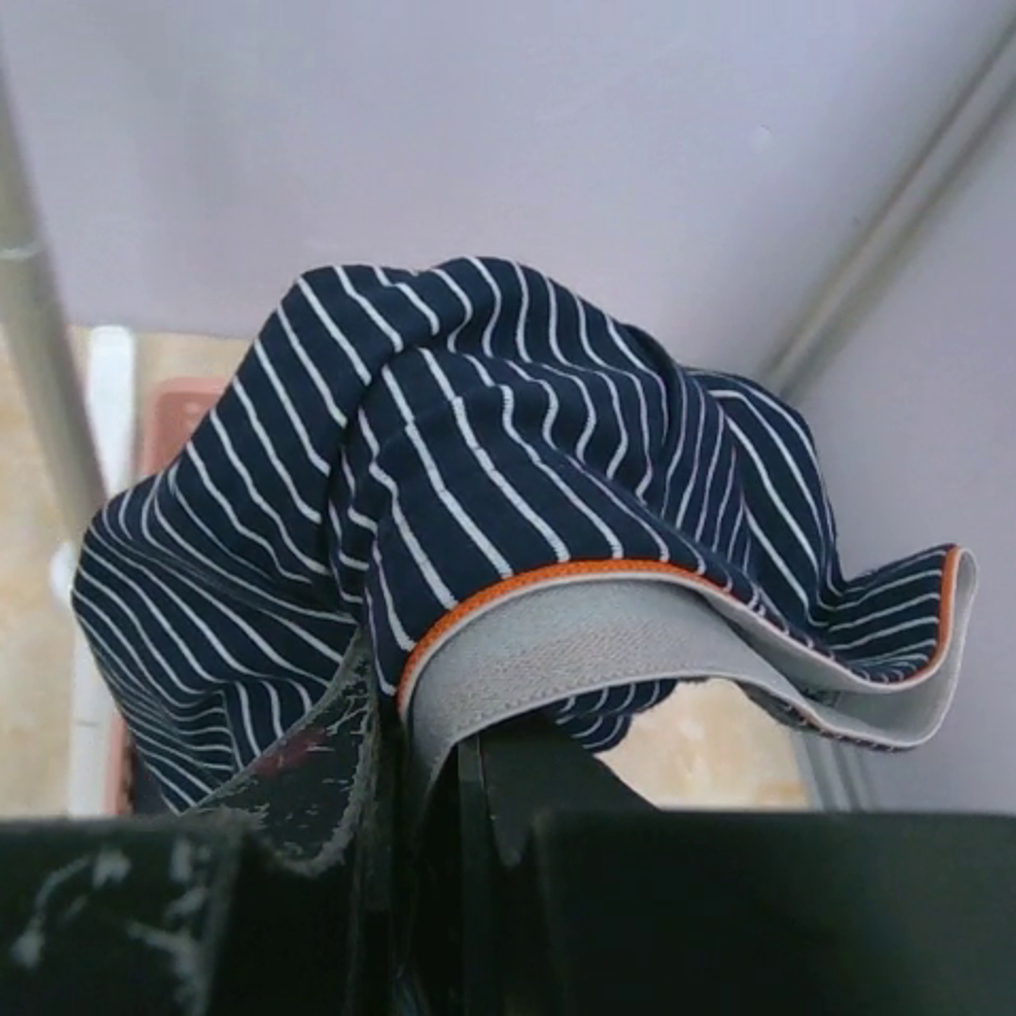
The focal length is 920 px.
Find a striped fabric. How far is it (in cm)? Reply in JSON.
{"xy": [457, 435], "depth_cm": 12.8}
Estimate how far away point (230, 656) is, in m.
0.166
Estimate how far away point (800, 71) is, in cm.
52.6
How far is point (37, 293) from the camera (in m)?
0.329
